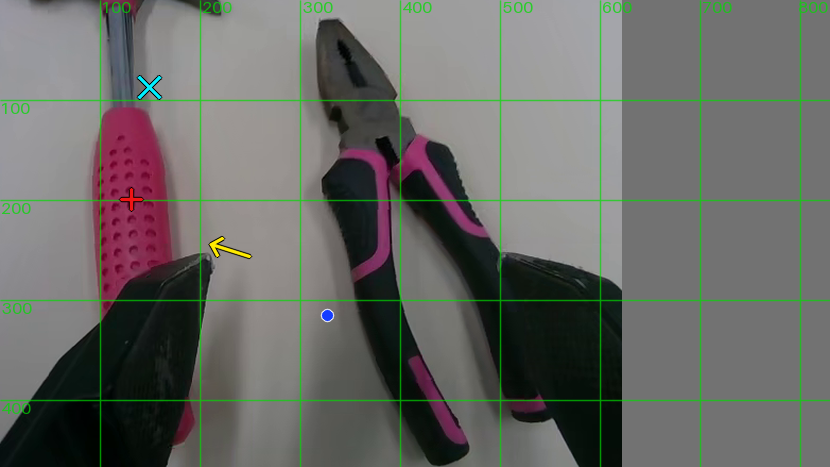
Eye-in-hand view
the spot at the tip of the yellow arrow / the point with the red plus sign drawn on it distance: 1.1 inches.
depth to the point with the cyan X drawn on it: 6.1 inches.
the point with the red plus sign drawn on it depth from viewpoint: 4.9 inches.
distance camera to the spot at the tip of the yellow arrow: 5.5 inches.
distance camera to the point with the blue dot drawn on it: 5.4 inches.
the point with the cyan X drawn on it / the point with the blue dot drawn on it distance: 4.2 inches.
